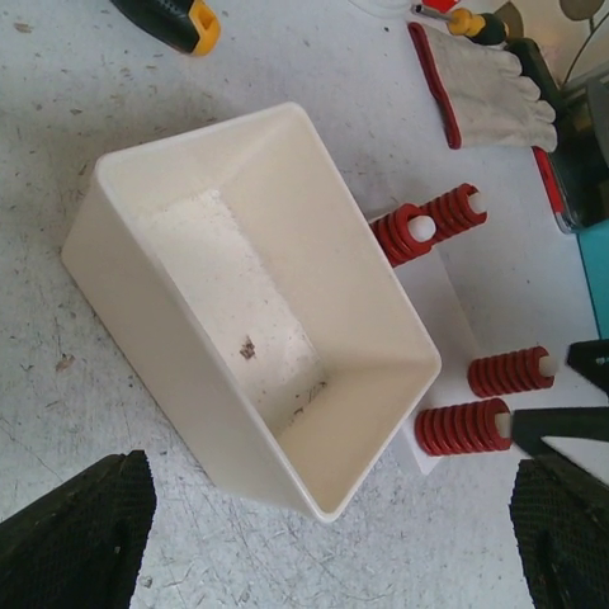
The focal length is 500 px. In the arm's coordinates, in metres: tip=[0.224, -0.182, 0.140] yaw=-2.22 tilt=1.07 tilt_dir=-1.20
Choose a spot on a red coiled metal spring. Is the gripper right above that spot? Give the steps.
Red coiled metal spring: pixel (452, 430)
Going straight down, the gripper lands at: (94, 500)
Gap right in the image ≈ 0.185 m
Gap up in the image ≈ 0.041 m
Image right, in the arm's axes = (cos(yaw), sin(yaw)) = (cos(-2.22), sin(-2.22)) = (-0.605, -0.797)
Image up, in the arm's axes = (-sin(yaw), cos(yaw)) = (0.797, -0.605)
Move = gap right × image right + gap up × image up = 0.185 × (-0.605, -0.797) + 0.041 × (0.797, -0.605) = (-0.079, -0.172) m
Target = tip + move = (0.224, -0.182) + (-0.079, -0.172) = (0.145, -0.354) m
Length of the move = √((-0.079)² + (-0.172)²) = 0.189 m
Lined up (within 0.02 m)? 0.189 ≥ 0.02, so no
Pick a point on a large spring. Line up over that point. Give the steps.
Large spring: pixel (452, 212)
Going straight down, the gripper lands at: (94, 500)
Gap right in the image ≈ 0.174 m
Gap up in the image ≈ 0.179 m
Image right, in the arm's axes = (cos(yaw), sin(yaw)) = (cos(-2.22), sin(-2.22)) = (-0.605, -0.797)
Image up, in the arm's axes = (-sin(yaw), cos(yaw)) = (0.797, -0.605)
Move = gap right × image right + gap up × image up = 0.174 × (-0.605, -0.797) + 0.179 × (0.797, -0.605) = (0.037, -0.247) m
Target = tip + move = (0.224, -0.182) + (0.037, -0.247) = (0.261, -0.429) m
Length of the move = √(0.037² + (-0.247)²) = 0.250 m
Lined up to begin with (within 0.02 m)? 0.250 ≥ 0.02, so no
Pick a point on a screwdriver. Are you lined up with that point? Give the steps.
Screwdriver: pixel (184, 24)
Going straight down, the gripper lands at: (94, 500)
Gap right in the image ≈ -0.006 m (measured parallel to the ground, though from here the point appears right of the landing spot)
Gap up in the image ≈ 0.226 m
Image right, in the arm's axes = (cos(yaw), sin(yaw)) = (cos(-2.22), sin(-2.22)) = (-0.605, -0.797)
Image up, in the arm's axes = (-sin(yaw), cos(yaw)) = (0.797, -0.605)
Move = gap right × image right + gap up × image up = -0.006 × (-0.605, -0.797) + 0.226 × (0.797, -0.605) = (0.184, -0.132) m
Target = tip + move = (0.224, -0.182) + (0.184, -0.132) = (0.408, -0.314) m
Length of the move = √(0.184² + (-0.132)²) = 0.226 m
Lined up (within 0.02 m)? 0.226 ≥ 0.02, so no
